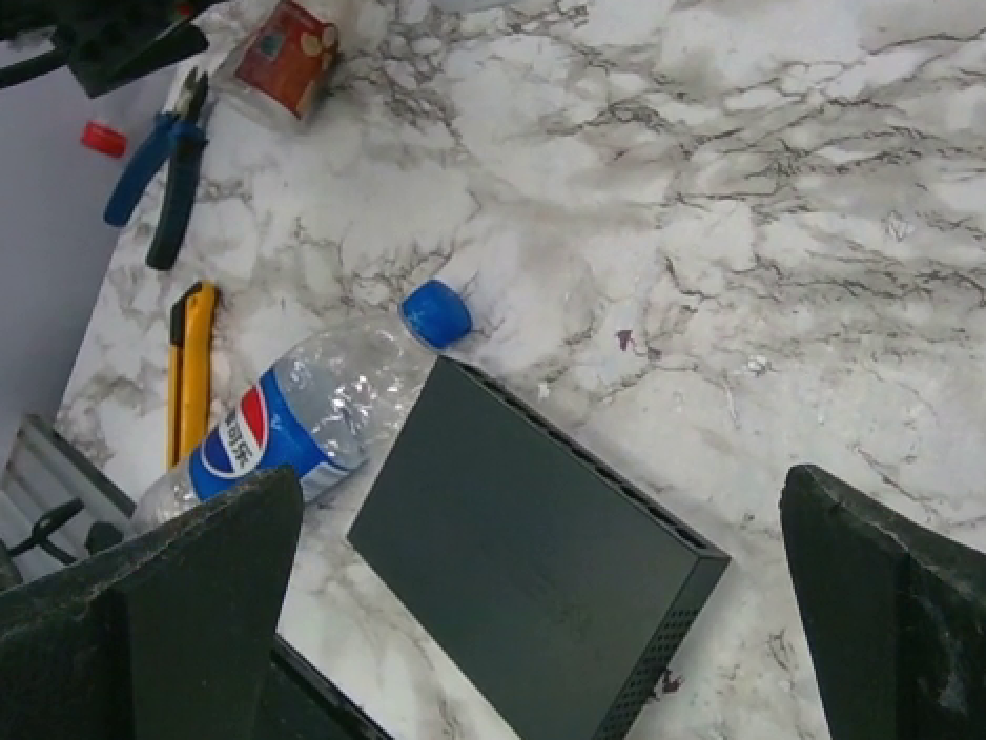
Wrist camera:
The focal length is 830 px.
Measured in 3D, the distance from the blue cap seen at (434, 310) to the bottle seen at (333, 402) is 7.3 cm.
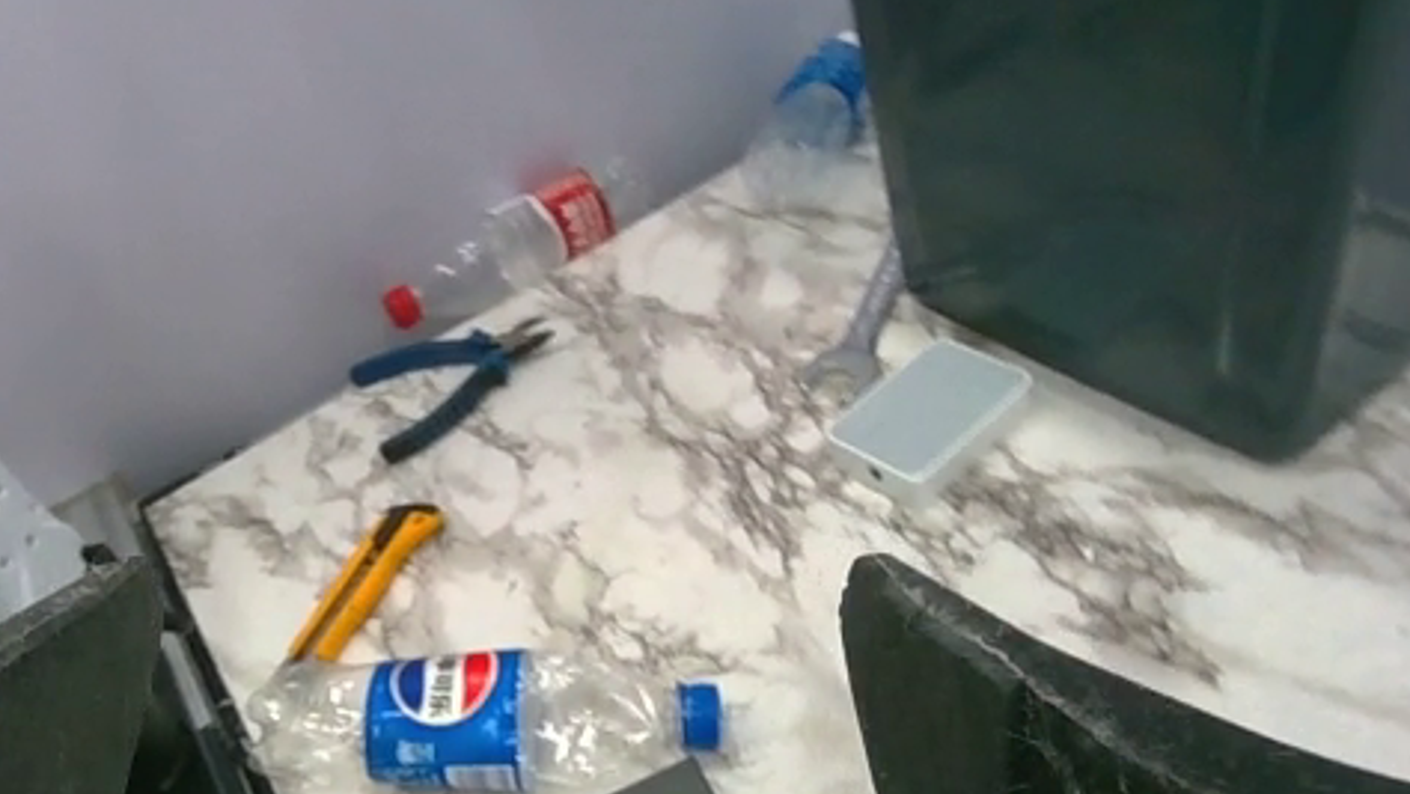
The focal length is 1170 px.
Measured in 3D, the distance from the blue cap seen at (700, 706) to the bottle seen at (495, 721) is 9.6 cm.
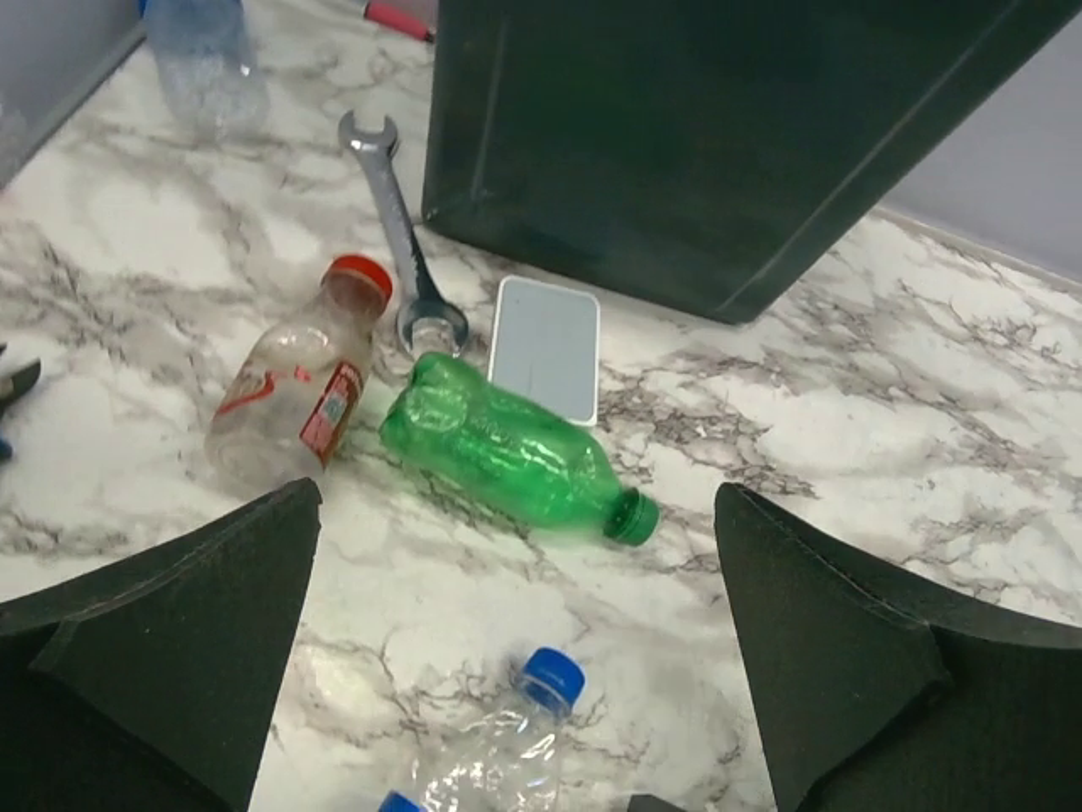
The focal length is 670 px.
Measured in 3D, the distance from the wrench seen at (374, 148) to the green bottle seen at (528, 464) is 28.9 cm.
